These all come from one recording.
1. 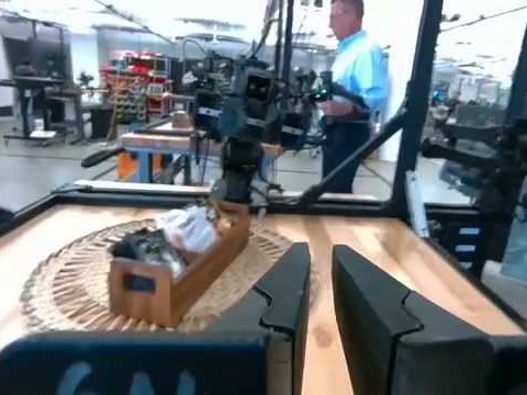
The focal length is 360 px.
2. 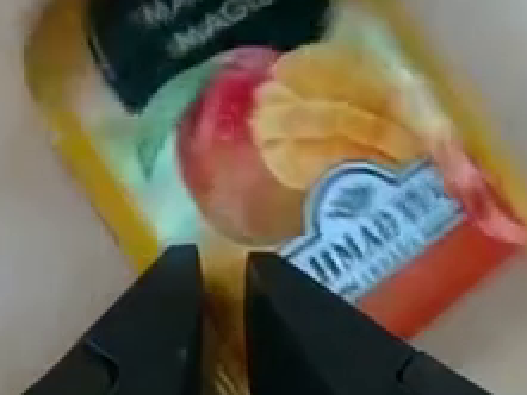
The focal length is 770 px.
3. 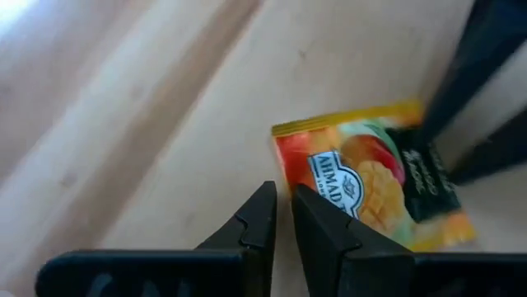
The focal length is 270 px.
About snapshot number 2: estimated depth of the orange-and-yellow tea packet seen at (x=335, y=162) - 0.11 m
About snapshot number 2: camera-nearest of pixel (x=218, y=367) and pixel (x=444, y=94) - Pixel (x=218, y=367)
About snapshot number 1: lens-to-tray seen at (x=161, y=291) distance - 0.37 m
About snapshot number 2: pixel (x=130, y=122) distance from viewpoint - 0.10 m
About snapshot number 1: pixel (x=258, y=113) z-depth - 0.56 m
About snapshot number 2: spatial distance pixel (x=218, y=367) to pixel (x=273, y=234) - 0.02 m
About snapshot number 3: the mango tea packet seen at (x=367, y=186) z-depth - 0.11 m
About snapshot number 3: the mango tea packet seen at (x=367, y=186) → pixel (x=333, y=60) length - 0.06 m
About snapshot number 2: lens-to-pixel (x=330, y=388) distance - 0.07 m
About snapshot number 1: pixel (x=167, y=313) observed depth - 0.37 m
